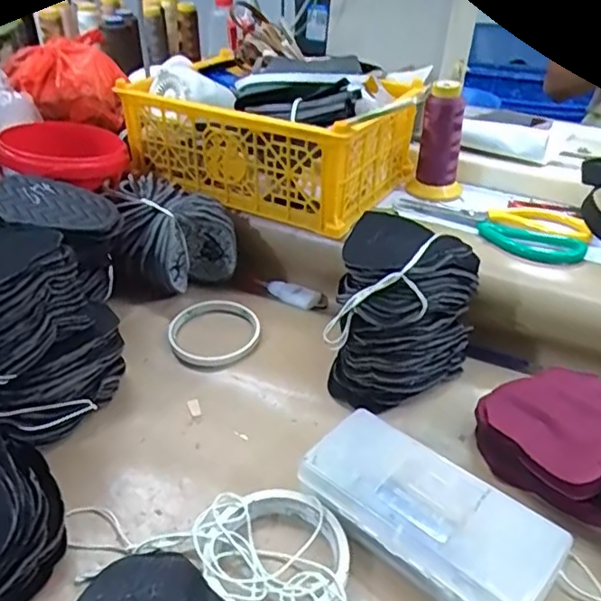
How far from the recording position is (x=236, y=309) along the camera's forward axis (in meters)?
0.600

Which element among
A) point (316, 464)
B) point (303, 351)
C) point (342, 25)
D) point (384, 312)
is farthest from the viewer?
point (342, 25)

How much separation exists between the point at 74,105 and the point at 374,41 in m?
0.348

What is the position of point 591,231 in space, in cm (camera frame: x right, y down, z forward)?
(27.7, -6.6, 58.8)

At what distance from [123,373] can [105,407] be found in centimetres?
3.2

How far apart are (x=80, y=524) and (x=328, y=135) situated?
36.6cm

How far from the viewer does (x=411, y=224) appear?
1.730 feet

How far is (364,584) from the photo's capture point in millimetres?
387

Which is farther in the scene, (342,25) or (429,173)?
(342,25)

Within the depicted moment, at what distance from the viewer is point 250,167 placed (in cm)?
61.3

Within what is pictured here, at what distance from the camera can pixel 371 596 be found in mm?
382

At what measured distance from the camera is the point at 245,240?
653 mm

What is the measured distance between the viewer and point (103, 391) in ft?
1.646

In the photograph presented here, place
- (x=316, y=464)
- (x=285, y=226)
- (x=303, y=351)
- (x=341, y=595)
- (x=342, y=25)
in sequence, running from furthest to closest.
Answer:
1. (x=342, y=25)
2. (x=285, y=226)
3. (x=303, y=351)
4. (x=316, y=464)
5. (x=341, y=595)

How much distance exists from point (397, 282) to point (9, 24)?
2.137 feet

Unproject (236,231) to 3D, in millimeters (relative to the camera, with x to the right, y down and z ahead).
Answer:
(-66, -71, 640)

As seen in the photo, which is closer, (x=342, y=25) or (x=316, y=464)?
(x=316, y=464)

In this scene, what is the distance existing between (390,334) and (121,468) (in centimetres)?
23.1

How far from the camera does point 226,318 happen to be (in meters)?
0.593

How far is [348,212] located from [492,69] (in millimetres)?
1200

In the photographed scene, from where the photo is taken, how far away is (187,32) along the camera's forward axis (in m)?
0.917

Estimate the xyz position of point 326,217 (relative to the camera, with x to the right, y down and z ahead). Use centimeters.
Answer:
(2.5, -8.1, 59.7)

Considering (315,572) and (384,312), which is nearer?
(315,572)
